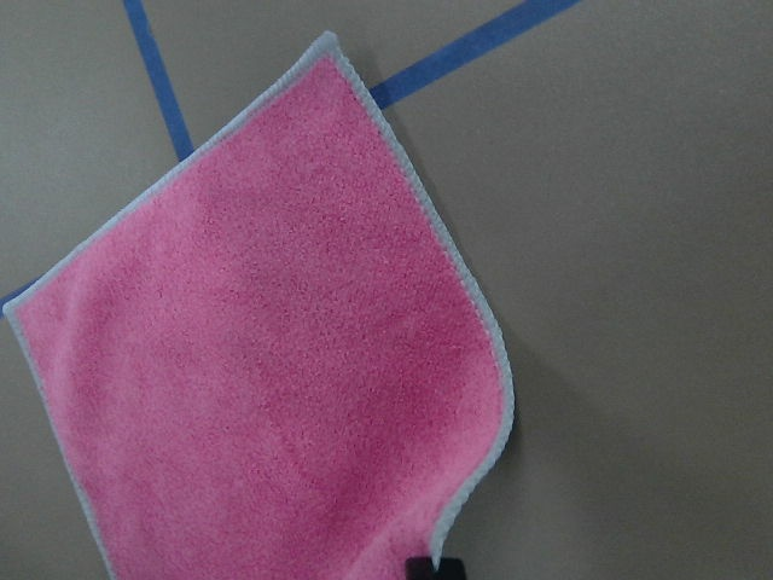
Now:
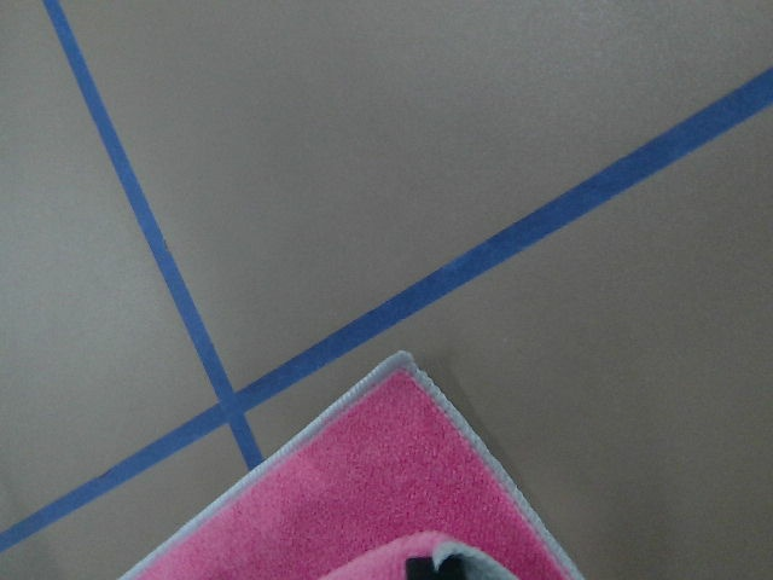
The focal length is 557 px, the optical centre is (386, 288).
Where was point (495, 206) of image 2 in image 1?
out of view
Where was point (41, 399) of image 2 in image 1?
[8, 188]
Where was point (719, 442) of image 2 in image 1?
[665, 237]
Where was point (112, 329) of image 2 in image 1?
[88, 117]
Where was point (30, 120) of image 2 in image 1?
out of view
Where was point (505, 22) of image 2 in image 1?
out of view
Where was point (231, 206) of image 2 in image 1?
out of view
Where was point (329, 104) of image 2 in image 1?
out of view
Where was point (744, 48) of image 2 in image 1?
out of view
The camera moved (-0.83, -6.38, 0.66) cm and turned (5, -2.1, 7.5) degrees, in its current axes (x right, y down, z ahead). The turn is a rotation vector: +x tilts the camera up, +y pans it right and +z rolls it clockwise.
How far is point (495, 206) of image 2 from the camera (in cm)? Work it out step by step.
Match in image 1: out of view, so can't triangulate
Estimated depth ≈ 20.9 cm
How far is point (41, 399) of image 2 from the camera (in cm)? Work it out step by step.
Match in image 1: (8, 188)
Lens distortion: small
With the camera's turn undone = (8, 188) rotated by (-5, 2.1, -7.5) degrees = (34, 286)
Disparity in y = 286 - 399 = -113 px
Pixels from centre = 286 - 288 = -2 px
Depth = (focal length · move down - pixels from centre · move ahead) / disparity = (557 · (-6.38) - (-2) · 0.66) / (-113) = (-3553.66 - (-1.32)) / (-113) = -3552.34 / (-113) = 31.4 cm
